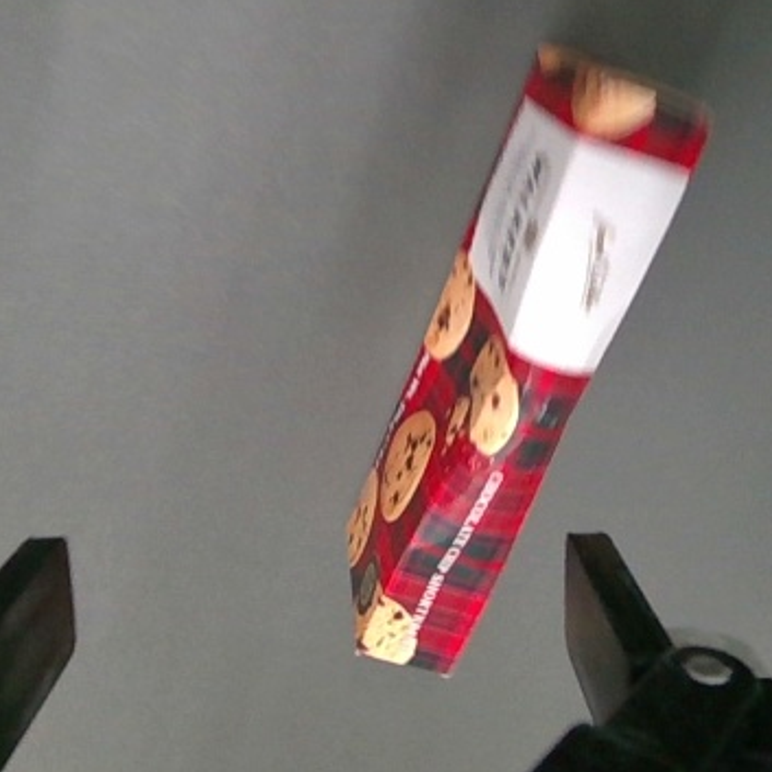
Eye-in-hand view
wondering how long the red cookie box is
Measure in meters. Tell me briefly.
Roughly 0.24 m.
Quick one: depth of the red cookie box, in meters? Tell me briefly.
0.30 m or so.
